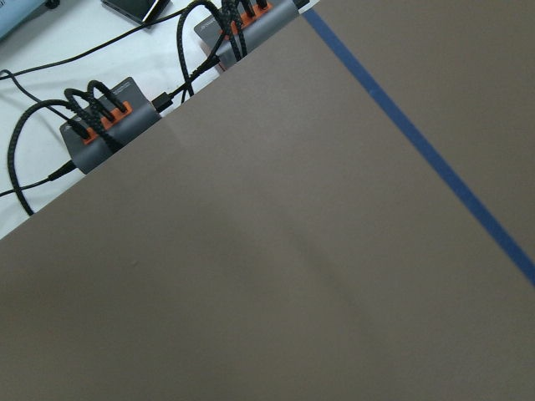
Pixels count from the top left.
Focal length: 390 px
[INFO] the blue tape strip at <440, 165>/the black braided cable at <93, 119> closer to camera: The blue tape strip.
